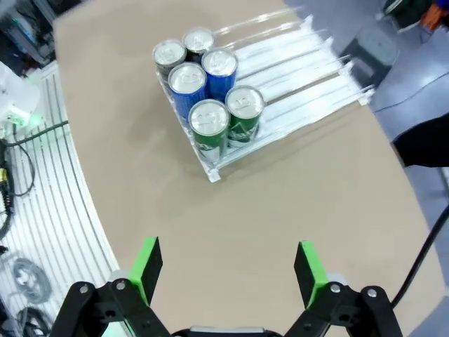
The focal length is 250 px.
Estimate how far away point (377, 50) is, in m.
1.065
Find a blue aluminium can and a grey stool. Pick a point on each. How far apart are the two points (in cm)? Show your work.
Blue aluminium can: at (187, 78), depth ~ 33.0 cm
Grey stool: at (373, 53), depth ~ 106.0 cm
Gap in the image plane ~ 98.8 cm
Depth gap = 106.0 - 33.0 = 73.0 cm
Distance = sqrt(gap in the image plane**2 + depth gap**2) = sqrt(98.8**2 + 73.0**2) = 122.8 cm
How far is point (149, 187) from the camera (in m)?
0.444
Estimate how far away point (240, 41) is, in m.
0.509
